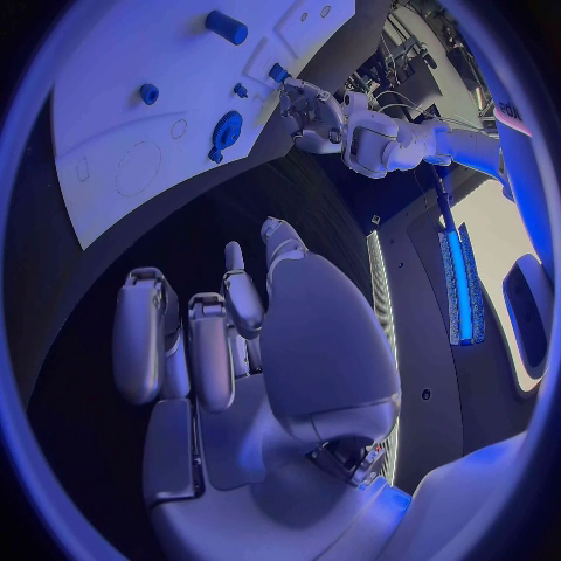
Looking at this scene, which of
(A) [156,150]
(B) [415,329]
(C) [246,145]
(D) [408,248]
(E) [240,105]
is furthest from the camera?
(D) [408,248]

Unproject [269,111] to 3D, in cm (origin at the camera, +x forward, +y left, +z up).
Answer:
(27.6, 1.6, 30.2)

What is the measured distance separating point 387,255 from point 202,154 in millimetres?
2445

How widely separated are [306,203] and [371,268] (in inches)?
51.98

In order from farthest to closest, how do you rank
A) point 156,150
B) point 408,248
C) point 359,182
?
point 359,182
point 408,248
point 156,150

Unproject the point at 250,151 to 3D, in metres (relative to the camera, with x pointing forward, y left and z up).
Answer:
(0.393, 0.074, 0.297)

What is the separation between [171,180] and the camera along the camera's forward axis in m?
0.20

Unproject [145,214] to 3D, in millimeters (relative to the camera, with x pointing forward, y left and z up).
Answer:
(202, 219, 88)

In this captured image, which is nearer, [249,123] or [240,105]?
[240,105]

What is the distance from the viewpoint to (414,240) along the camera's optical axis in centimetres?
168.7

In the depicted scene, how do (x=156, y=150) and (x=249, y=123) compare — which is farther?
(x=249, y=123)

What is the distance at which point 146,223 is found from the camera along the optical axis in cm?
21.9

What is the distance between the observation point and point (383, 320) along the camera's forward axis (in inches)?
58.88

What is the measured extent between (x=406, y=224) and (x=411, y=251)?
0.53 metres

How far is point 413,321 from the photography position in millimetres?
1236

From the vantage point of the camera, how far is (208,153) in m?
0.23

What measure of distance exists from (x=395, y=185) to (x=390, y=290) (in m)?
1.53

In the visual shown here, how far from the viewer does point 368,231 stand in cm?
232.2

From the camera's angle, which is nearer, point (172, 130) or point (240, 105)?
point (172, 130)

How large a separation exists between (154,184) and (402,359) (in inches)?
71.91

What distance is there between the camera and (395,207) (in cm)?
211.9

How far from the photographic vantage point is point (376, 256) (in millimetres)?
2064

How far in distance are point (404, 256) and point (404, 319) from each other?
79.6 centimetres
